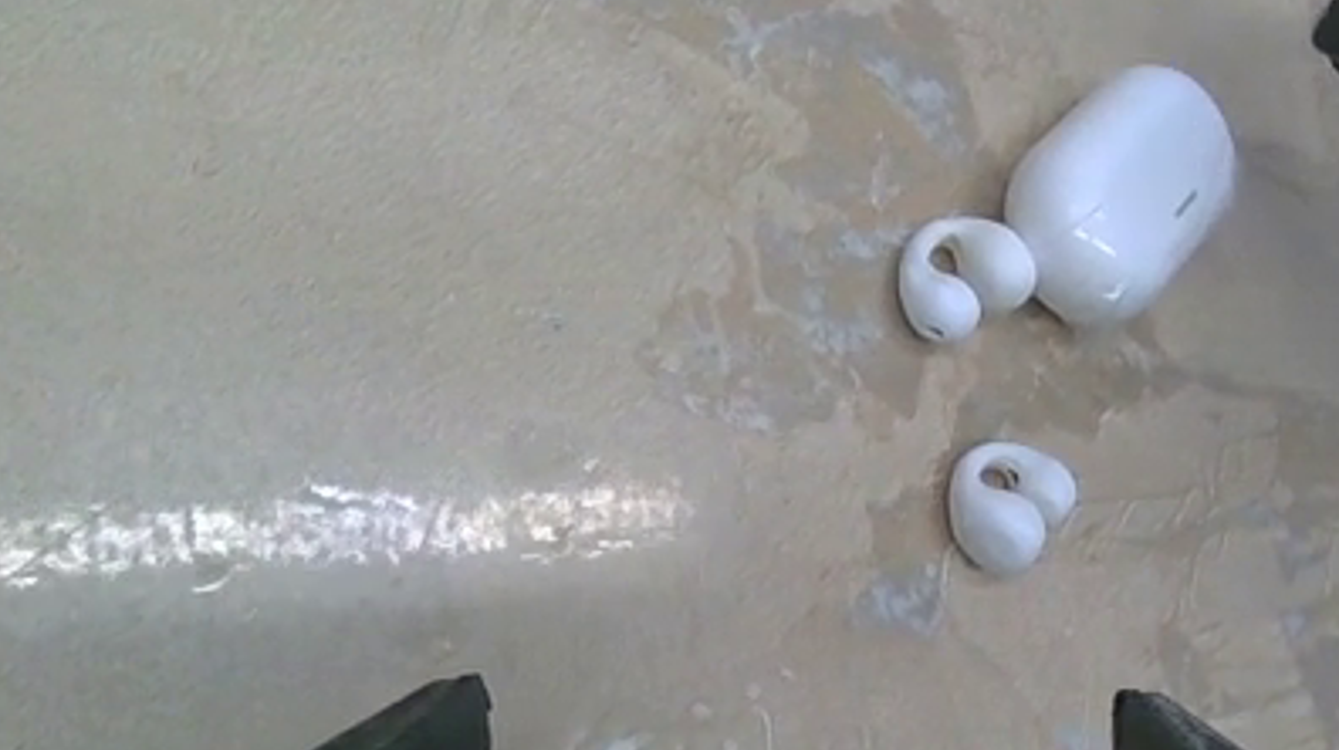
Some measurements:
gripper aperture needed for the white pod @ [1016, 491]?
0.8 inches
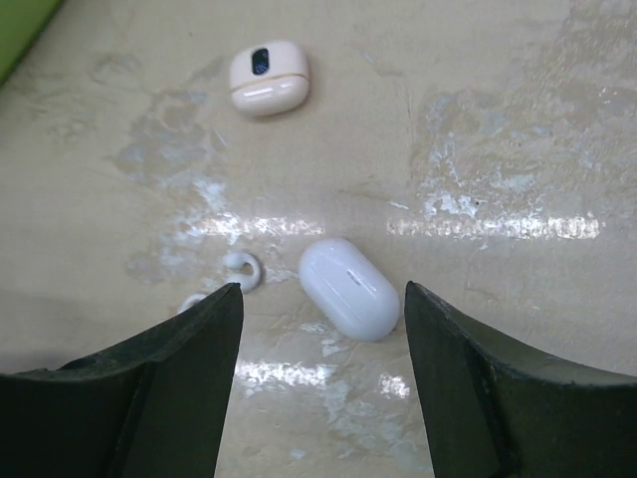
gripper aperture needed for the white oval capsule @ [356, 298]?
1.5 inches
